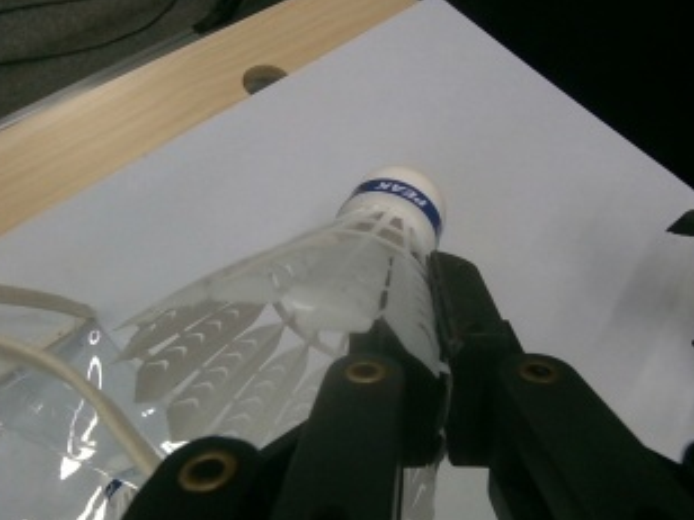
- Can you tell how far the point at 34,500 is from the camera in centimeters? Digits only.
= 29.7
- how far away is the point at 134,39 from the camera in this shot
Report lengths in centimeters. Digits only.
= 134.5
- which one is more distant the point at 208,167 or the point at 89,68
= point at 89,68
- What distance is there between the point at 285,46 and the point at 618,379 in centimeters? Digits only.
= 46.2
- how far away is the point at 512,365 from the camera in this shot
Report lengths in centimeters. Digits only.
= 7.2
